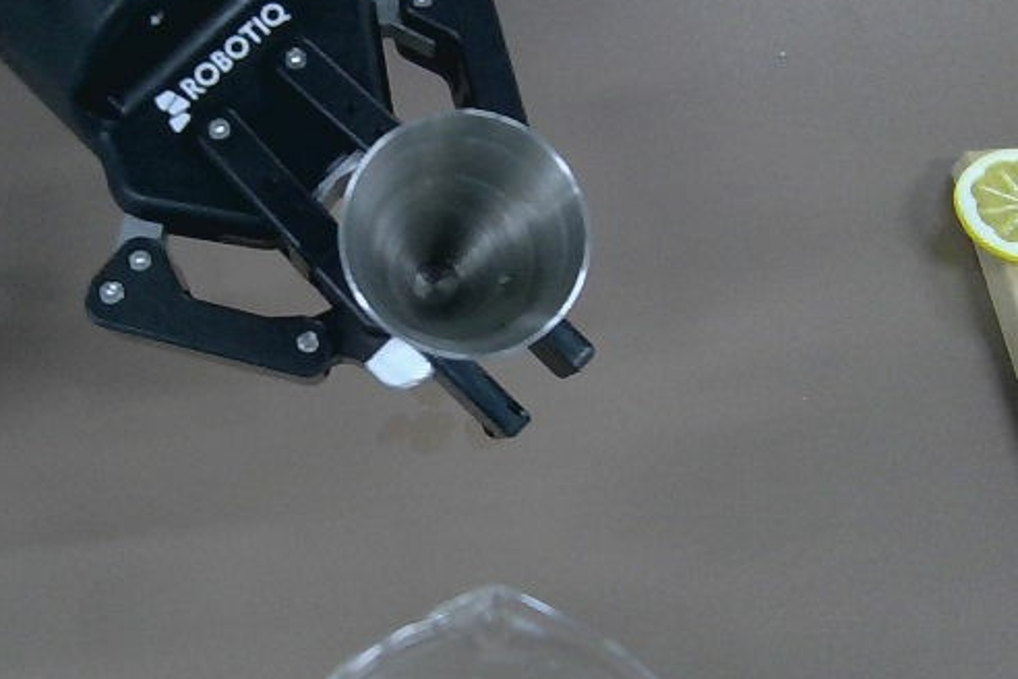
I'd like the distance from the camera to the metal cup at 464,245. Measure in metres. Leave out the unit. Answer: 0.222
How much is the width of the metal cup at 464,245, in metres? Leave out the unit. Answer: 0.047
